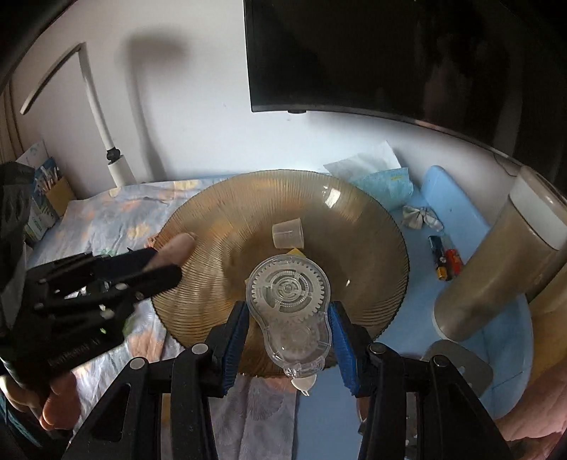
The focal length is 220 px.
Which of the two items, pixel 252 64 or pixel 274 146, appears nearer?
pixel 252 64

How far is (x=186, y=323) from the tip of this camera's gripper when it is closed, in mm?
110

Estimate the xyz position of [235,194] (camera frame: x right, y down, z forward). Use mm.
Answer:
(-72, -79, 302)

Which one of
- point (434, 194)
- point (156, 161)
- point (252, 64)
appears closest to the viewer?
point (252, 64)

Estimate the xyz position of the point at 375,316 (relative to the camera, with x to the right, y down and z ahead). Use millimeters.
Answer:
(77, 58, 170)

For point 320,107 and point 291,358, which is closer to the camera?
point 291,358

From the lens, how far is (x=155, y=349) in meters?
0.207

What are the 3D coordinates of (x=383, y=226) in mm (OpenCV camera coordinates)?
(114, -26, 235)

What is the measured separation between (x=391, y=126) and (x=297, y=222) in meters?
0.277

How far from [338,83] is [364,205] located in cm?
17.1

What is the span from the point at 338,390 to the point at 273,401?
0.215 feet

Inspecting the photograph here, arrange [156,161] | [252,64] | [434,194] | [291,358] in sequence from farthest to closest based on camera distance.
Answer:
[156,161]
[434,194]
[252,64]
[291,358]

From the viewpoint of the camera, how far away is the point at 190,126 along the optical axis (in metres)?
0.372

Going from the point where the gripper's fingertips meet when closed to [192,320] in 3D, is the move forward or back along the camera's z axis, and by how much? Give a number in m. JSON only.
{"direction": "forward", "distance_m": 0.060}

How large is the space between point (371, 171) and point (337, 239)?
16.2 centimetres

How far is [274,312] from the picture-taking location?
0.388 feet

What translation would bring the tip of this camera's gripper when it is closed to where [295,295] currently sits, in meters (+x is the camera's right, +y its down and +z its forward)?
(0.005, -0.010, -0.006)

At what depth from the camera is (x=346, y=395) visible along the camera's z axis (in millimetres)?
175

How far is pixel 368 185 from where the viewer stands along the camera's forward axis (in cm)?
32.4

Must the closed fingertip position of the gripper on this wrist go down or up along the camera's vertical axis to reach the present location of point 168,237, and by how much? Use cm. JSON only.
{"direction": "up", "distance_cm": 5.1}

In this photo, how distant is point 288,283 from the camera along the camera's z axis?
0.127 m

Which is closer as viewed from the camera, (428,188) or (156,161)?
(428,188)

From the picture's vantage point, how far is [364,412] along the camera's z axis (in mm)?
158

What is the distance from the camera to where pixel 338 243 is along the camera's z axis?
272mm

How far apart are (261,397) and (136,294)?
0.152 meters

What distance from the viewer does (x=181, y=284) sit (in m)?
0.226

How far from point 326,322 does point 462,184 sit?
0.524 metres
